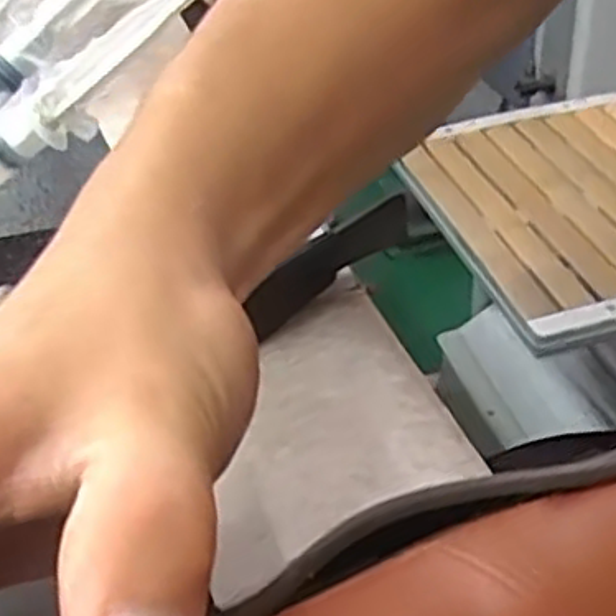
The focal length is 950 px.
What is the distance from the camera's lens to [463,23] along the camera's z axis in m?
0.311

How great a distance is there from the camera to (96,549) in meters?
0.150

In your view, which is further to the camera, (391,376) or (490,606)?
(391,376)

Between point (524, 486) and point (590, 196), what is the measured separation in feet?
2.632

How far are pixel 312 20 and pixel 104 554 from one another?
0.175 meters

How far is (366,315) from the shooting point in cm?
36.6

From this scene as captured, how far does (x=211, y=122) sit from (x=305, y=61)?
0.134 feet

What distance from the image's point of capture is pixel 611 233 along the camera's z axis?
35.42 inches

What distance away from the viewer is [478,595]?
177mm

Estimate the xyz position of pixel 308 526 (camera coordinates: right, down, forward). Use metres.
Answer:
(0.000, 0.066, 0.283)

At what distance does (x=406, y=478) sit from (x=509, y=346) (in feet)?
2.922

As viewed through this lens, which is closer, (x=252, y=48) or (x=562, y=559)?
(x=562, y=559)

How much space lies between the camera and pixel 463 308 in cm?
120.4

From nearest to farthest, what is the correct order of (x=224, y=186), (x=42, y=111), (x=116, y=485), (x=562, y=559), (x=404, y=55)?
1. (x=116, y=485)
2. (x=562, y=559)
3. (x=224, y=186)
4. (x=404, y=55)
5. (x=42, y=111)

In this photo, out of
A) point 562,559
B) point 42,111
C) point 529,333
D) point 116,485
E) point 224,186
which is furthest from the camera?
point 529,333

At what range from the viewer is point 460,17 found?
0.309m

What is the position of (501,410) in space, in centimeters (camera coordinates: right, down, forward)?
(21.8, 11.7, 107.7)

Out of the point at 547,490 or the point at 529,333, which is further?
the point at 529,333

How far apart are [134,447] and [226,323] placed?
4.7 cm

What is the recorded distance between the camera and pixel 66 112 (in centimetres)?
32.6

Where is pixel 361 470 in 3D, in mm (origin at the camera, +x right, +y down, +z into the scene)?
(17, 52, 298)

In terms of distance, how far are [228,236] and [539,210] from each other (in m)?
0.740

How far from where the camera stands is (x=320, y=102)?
26.9cm
